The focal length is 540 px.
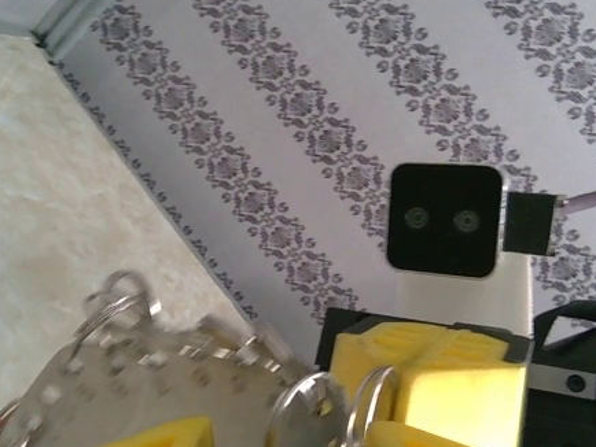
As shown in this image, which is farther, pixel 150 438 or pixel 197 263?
pixel 197 263

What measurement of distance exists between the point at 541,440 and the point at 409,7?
57.6cm

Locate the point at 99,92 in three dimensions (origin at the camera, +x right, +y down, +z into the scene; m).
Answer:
(-0.282, -0.186, 0.768)

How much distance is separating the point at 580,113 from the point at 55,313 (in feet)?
1.922

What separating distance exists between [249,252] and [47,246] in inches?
12.58

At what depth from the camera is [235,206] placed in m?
0.747

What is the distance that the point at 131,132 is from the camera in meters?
0.766

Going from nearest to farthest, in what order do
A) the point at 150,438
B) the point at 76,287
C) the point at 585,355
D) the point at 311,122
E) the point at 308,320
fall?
1. the point at 150,438
2. the point at 585,355
3. the point at 76,287
4. the point at 311,122
5. the point at 308,320

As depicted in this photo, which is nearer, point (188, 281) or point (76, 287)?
point (76, 287)

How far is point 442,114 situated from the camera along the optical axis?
0.658m

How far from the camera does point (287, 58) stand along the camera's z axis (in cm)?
69.3

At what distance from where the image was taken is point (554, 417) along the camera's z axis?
181mm

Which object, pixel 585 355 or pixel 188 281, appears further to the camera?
pixel 188 281

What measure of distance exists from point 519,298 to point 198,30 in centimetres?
62.5

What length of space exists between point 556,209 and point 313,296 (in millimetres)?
559

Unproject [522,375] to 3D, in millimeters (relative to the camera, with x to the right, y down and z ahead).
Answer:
(55, 37, 131)

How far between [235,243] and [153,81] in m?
0.249

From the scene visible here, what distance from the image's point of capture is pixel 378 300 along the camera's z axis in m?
0.720

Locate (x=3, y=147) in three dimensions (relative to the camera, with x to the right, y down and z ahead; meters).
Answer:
(-0.283, -0.073, 0.513)

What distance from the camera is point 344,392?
0.398 ft

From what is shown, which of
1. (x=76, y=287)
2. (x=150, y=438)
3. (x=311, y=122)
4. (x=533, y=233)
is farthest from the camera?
(x=311, y=122)

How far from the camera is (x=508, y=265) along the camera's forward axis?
0.656 ft

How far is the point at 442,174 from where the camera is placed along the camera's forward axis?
0.200 metres
